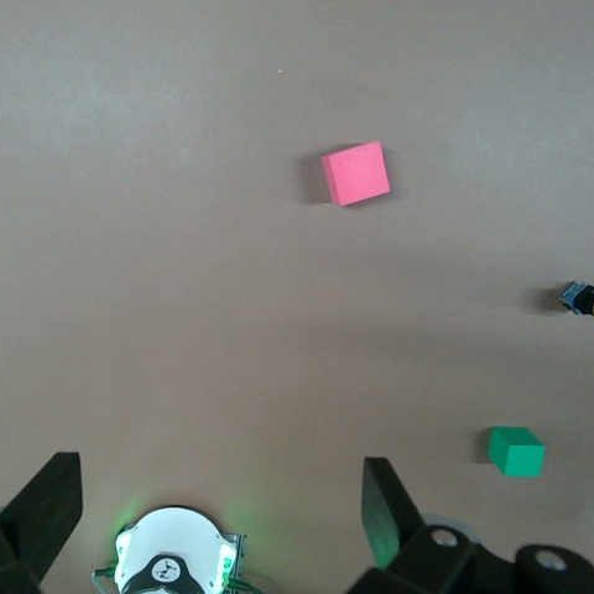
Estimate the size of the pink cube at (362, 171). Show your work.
Actual size: about 6.6 cm
Edges: (328, 182), (383, 165)
Size in pixels = sqrt((383 - 328)^2 + (182 - 165)^2) = 58 px
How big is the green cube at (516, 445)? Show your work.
Actual size: about 6.7 cm
Edges: (516, 427), (516, 475)
Size in pixels = 475 - 427 = 48 px
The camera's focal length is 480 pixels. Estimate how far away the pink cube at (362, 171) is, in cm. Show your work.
Depth = focal length * actual size / size in pixels = 480 * 6.6 / 58 = 54.6 cm
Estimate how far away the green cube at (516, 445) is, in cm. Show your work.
Depth = focal length * actual size / size in pixels = 480 * 6.7 / 48 = 67.0 cm
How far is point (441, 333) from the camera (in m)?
0.663
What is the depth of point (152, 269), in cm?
64.1
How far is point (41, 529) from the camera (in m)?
0.122
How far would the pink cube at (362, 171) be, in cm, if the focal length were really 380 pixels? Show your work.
Depth = focal length * actual size / size in pixels = 380 * 6.6 / 58 = 43.2 cm
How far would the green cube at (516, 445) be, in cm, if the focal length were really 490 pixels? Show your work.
Depth = focal length * actual size / size in pixels = 490 * 6.7 / 48 = 68.4 cm
